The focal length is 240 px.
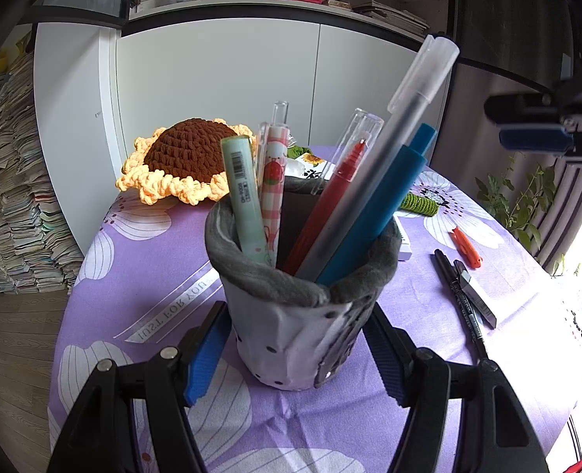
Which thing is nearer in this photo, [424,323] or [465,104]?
[424,323]

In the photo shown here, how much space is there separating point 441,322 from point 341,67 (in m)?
0.645

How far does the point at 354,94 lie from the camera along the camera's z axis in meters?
0.583

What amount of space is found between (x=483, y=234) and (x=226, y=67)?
61.9cm

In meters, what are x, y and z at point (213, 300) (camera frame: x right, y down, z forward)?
(-0.057, 0.047, 0.165)

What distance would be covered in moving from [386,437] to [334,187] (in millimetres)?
138

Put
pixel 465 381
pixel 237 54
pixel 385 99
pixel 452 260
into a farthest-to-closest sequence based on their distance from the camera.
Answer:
pixel 385 99 → pixel 237 54 → pixel 452 260 → pixel 465 381

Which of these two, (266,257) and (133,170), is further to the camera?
(133,170)

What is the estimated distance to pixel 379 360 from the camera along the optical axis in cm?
8.7

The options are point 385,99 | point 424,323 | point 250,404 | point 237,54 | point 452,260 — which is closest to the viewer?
point 250,404

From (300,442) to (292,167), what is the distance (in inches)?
8.59

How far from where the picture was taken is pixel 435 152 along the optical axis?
81.6 centimetres

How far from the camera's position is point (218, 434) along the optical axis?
0.301 feet

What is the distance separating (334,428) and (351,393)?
0.024 metres

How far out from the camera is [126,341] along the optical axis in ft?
0.415

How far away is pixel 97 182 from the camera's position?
17.96 inches

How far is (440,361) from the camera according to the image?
62 millimetres

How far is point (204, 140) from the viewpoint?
0.800ft

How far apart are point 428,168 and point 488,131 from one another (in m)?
0.461

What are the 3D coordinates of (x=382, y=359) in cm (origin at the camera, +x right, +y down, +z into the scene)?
(3.7, 4.9, 8.2)

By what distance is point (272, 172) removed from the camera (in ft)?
0.291

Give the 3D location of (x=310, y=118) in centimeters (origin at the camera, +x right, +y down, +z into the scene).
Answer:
(5.1, -32.7, 60.3)

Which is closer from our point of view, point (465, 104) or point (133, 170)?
point (133, 170)
